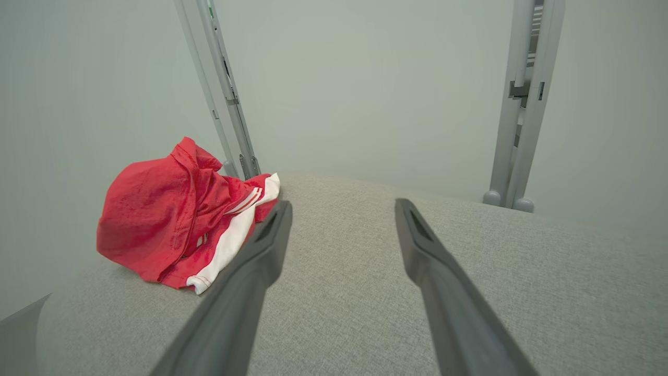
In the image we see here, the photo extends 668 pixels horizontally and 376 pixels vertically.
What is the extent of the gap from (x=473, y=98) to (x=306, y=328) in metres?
0.608

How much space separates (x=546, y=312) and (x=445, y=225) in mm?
146

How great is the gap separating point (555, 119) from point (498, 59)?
6.73 inches

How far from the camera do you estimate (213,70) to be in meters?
1.010

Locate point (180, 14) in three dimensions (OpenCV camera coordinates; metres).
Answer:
(-0.544, -0.612, 0.884)

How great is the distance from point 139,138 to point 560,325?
3.683ft

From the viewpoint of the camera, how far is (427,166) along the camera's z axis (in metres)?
0.742

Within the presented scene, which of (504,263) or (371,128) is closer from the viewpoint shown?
(504,263)

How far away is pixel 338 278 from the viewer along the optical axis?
0.924 feet

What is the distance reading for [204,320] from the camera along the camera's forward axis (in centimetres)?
6.0

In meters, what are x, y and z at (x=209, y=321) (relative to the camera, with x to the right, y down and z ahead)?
(-0.029, 0.032, 0.060)

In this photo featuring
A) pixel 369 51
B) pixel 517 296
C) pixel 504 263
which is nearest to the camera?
pixel 517 296

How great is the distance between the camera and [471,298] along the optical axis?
66 mm

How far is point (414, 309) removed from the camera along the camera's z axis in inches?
9.26

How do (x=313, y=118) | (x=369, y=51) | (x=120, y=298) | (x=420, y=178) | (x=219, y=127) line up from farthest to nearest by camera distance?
(x=219, y=127) > (x=313, y=118) > (x=420, y=178) > (x=369, y=51) > (x=120, y=298)

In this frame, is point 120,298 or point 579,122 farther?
point 579,122

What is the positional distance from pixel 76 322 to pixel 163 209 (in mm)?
166

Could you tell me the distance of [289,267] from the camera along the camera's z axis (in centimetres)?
31.0

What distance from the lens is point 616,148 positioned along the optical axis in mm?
474

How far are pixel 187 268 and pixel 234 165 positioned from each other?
90.9 centimetres

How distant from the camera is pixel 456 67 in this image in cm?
59.3

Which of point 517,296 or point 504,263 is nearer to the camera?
point 517,296

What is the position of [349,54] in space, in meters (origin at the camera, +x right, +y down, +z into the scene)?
(0.045, -0.379, 0.732)
